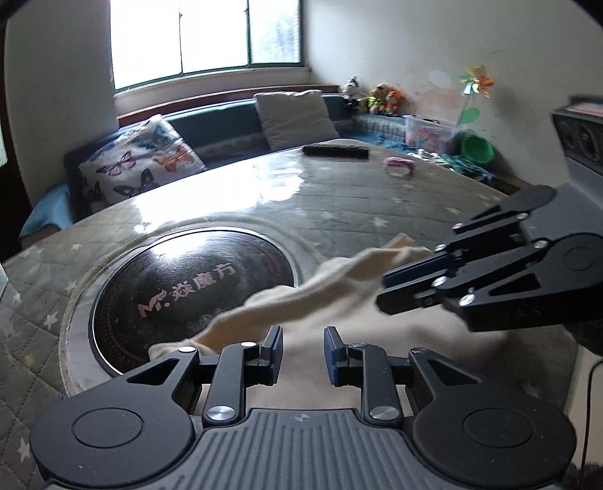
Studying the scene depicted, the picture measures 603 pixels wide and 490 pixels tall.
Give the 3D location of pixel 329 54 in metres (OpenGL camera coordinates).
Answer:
(0.270, 2.127, -2.242)

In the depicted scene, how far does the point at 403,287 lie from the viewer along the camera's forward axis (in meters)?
0.163

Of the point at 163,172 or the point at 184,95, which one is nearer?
the point at 163,172

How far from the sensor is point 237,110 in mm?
1696

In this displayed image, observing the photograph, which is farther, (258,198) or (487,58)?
(487,58)

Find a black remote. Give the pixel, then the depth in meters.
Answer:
(335, 152), 0.626 meters

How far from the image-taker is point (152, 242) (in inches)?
13.65

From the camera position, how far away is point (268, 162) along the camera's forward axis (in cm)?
58.7

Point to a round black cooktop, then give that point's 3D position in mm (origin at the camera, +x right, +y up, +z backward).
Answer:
(189,290), at (-117, -26, -272)

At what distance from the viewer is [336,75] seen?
2.322 m

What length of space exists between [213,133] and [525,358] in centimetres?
194.5

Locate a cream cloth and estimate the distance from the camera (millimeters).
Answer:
[302,298], 226 millimeters

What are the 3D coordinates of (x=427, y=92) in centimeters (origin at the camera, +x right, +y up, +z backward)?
(96.9, 134.3, -172.4)

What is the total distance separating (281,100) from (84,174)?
139.3cm

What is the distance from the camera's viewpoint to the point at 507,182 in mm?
1354

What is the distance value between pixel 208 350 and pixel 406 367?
0.145m

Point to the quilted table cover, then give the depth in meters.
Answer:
(339, 196), 0.433 meters

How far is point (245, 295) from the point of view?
266mm

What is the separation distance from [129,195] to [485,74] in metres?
2.216

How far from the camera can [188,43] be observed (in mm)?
1800

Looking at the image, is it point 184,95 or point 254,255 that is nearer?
point 254,255
